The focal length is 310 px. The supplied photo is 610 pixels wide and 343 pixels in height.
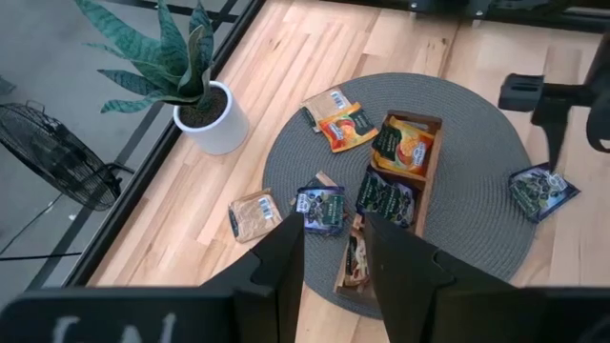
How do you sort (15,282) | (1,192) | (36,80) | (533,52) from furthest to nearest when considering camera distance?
(36,80) > (1,192) > (15,282) > (533,52)

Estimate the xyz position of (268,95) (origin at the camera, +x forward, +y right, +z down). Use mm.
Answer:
(542, -69, -138)

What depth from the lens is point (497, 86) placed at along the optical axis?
467 mm

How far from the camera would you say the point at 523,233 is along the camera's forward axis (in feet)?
1.228

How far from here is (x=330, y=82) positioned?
1.734ft

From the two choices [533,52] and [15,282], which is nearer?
[533,52]

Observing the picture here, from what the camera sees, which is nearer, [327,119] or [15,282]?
[327,119]

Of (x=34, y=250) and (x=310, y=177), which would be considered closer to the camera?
(x=310, y=177)

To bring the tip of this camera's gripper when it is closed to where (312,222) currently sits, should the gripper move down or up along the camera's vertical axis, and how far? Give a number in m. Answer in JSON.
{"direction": "down", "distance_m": 0.046}

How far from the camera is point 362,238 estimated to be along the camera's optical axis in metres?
0.365

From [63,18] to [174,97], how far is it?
283.1 centimetres

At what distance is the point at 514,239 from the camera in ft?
1.226

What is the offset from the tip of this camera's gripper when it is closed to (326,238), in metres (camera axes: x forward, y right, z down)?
(0.307, 0.016, 0.068)

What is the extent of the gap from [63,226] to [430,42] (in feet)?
5.964

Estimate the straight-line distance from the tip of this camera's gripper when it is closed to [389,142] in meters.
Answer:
0.301

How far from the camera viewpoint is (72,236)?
1.494 meters

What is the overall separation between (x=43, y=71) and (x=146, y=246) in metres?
2.424

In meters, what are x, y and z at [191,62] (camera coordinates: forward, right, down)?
(0.331, -0.125, -0.120)

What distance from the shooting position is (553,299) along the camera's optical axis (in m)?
0.035

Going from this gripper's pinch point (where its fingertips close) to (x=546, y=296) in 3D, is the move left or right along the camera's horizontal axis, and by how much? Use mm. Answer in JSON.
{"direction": "right", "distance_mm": 18}

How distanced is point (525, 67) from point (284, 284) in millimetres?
561

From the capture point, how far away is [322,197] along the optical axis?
426 mm

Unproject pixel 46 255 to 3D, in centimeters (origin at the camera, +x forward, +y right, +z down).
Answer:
(146.5, -125.3, 39.1)

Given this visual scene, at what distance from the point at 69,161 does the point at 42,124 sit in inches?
6.54

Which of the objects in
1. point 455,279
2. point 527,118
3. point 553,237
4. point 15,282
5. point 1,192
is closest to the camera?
point 455,279

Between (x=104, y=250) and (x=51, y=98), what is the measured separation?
2.115 meters

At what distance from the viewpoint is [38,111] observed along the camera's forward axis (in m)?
1.161
